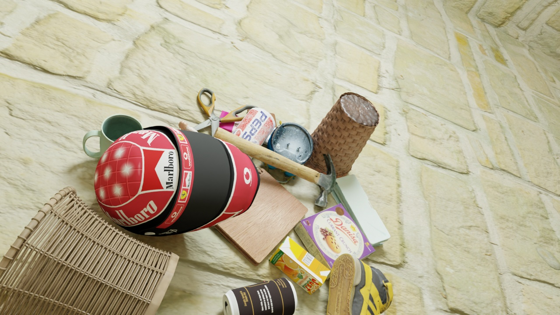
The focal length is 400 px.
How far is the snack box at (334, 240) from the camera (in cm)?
95.0
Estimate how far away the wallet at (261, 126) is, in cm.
112.4
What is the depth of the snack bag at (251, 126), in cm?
108.1
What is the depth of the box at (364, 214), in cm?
103.8
